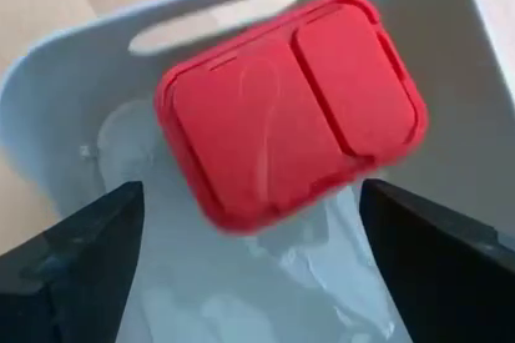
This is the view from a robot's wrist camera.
1. How much does the wrist need to advance for the fingertips to be even with the small red boxy pack?
5 mm
2. What translation, sideways and vertical only, points the jaws at the small red boxy pack?
right 9 mm and up 23 mm
